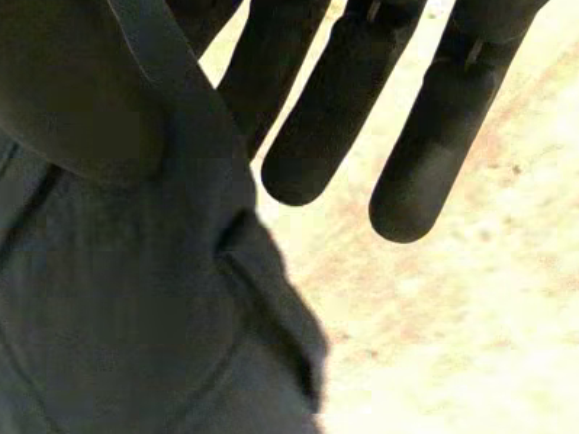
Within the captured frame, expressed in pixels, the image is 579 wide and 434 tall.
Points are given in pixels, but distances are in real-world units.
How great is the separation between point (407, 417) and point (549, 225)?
26.1 cm

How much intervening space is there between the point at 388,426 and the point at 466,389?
9.9cm

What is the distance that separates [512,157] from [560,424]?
0.924 ft

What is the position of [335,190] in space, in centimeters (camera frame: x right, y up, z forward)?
(5.8, 3.3, 74.1)

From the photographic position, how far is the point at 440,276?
67.2 centimetres

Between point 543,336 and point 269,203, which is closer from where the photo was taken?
point 543,336

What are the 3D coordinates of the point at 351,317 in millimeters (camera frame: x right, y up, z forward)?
(75, -122, 709)

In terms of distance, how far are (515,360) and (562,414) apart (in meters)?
0.07

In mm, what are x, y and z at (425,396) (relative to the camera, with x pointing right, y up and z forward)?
(152, -202, 659)

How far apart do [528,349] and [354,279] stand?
202mm

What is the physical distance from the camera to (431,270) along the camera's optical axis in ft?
2.22

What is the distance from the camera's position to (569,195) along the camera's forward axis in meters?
0.63

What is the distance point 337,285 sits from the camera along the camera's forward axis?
72.2 cm

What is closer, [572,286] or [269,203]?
[572,286]

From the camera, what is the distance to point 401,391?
67.1 cm

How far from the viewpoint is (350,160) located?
0.74 metres

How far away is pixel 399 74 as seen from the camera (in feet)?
2.39

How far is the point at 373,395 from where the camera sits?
0.68m

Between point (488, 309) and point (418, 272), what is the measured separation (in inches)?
3.33

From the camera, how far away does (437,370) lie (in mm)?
658

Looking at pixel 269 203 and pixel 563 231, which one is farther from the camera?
pixel 269 203
